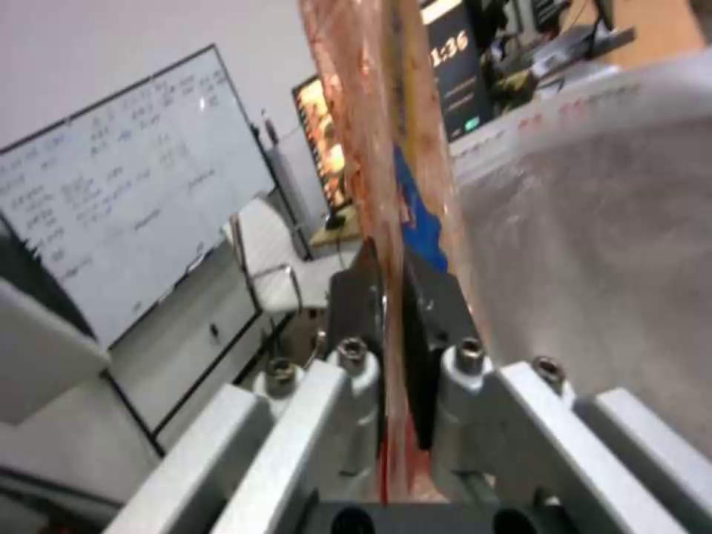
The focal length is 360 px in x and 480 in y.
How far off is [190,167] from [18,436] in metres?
1.618

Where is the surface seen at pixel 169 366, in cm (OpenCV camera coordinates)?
(-135.7, 52.8, 260.5)

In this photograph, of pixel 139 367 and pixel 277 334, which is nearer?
pixel 139 367

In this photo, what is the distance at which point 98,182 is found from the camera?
2298 mm

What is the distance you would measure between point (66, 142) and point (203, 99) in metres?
0.981

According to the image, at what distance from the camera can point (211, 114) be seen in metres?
2.912

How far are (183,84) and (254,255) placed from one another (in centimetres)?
122.8

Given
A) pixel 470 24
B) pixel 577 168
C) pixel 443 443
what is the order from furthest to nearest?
pixel 470 24 > pixel 577 168 > pixel 443 443

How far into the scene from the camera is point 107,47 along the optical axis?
249.3 cm

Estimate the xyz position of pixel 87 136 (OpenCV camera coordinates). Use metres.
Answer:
(-1.714, -0.637, 2.275)

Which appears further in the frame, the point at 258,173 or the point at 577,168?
the point at 258,173

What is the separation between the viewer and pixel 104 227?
7.530ft

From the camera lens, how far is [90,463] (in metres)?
2.270

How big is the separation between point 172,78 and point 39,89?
79.5 cm

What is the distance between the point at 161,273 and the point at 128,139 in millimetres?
721

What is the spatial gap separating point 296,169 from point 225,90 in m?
0.797

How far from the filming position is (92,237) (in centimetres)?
224.6

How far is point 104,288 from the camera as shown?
2266 millimetres

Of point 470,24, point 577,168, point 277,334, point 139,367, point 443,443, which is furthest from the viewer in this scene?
point 277,334

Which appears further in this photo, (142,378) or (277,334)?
(277,334)

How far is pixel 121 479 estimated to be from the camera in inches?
94.04

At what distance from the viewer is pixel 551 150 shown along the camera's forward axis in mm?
289

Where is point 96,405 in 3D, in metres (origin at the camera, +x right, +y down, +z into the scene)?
(-1.683, 0.657, 2.305)
